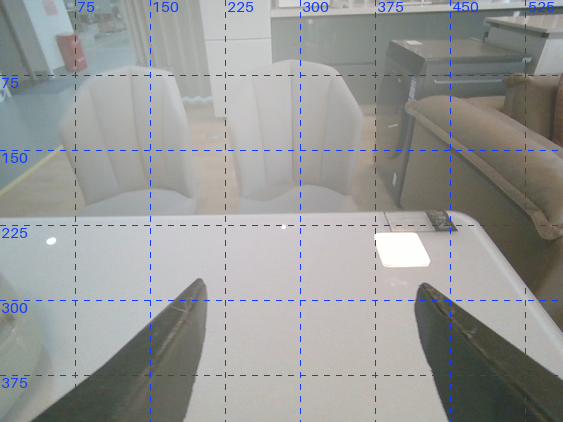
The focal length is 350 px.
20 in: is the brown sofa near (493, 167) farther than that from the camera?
Yes
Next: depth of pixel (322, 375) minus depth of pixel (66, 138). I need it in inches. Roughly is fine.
Roughly -29 in
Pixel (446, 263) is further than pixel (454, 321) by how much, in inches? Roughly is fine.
Roughly 22 in
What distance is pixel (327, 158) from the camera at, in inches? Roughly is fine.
Roughly 49 in
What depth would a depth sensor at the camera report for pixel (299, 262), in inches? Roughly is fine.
Roughly 25 in
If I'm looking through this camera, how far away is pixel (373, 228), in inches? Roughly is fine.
Roughly 29 in
